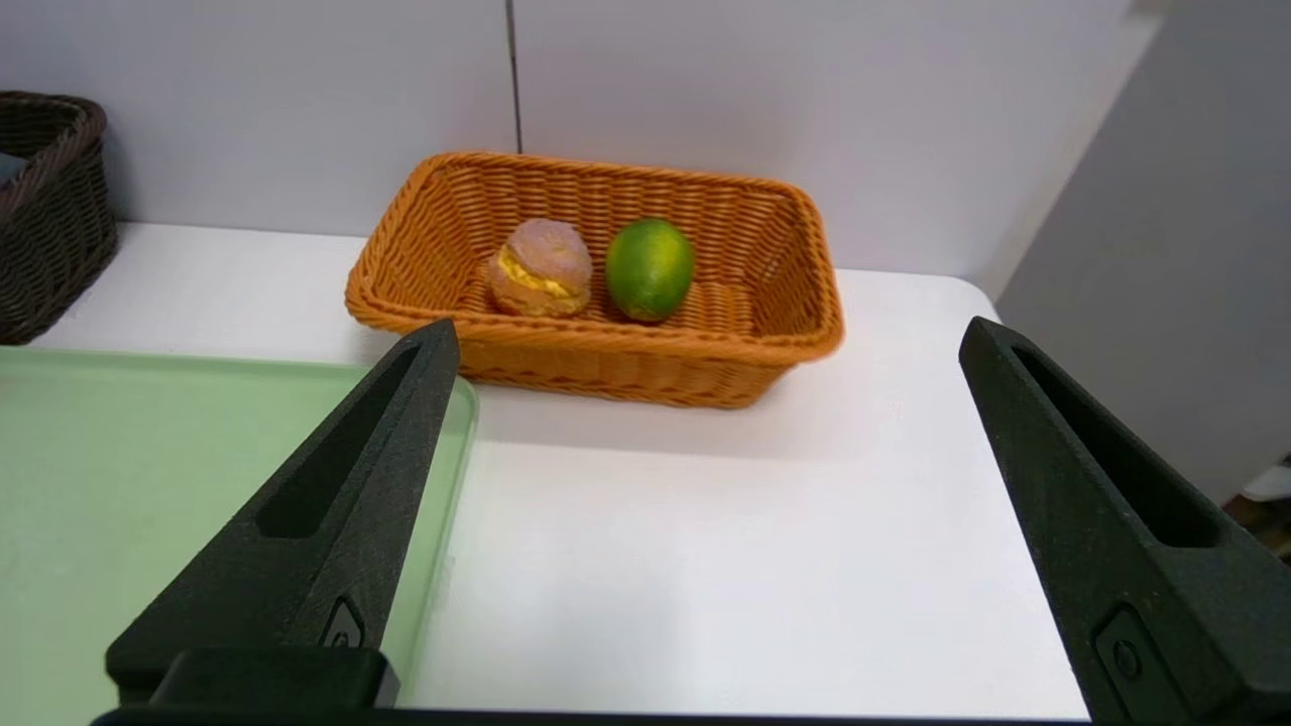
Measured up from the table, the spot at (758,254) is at 4.3 centimetres.
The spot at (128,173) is 4.7 centimetres above the table.
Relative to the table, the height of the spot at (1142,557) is 27.4 centimetres.
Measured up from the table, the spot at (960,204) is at 7.6 centimetres.
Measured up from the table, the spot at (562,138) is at 10.5 centimetres.
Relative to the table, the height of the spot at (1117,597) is 26.7 centimetres.
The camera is 33.5 centimetres above the table.
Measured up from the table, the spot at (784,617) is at 0.0 centimetres.
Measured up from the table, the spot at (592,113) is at 12.7 centimetres.
